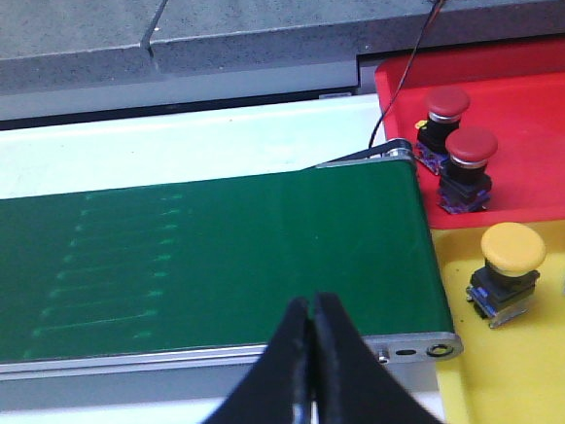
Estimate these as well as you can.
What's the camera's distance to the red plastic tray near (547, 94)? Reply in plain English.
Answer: About 20 in.
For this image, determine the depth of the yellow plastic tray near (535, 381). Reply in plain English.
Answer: 12 in or so.
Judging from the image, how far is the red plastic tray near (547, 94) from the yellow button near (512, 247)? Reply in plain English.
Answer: Estimated: 11 in.
